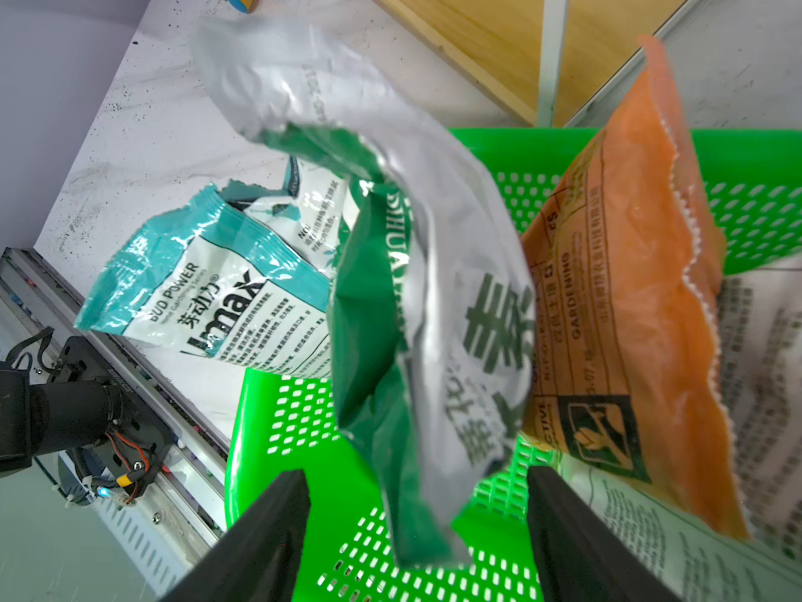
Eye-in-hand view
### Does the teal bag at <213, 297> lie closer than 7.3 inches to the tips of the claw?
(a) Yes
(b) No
a

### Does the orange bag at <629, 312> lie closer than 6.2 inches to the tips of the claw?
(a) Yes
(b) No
a

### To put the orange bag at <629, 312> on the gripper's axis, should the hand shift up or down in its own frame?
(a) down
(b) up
b

